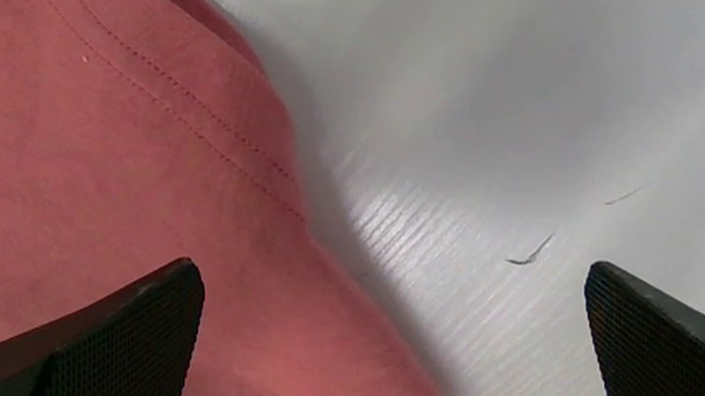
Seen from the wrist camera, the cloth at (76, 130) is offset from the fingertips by eight centimetres left.
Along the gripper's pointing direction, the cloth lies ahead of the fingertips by four centimetres.
